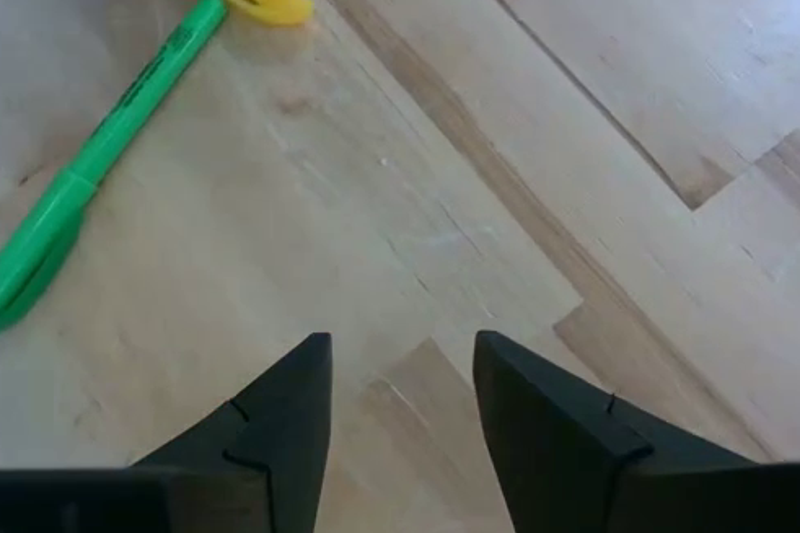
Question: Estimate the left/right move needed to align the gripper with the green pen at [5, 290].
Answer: left 12.2 cm

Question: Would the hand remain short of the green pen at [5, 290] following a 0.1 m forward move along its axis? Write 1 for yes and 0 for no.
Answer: 0

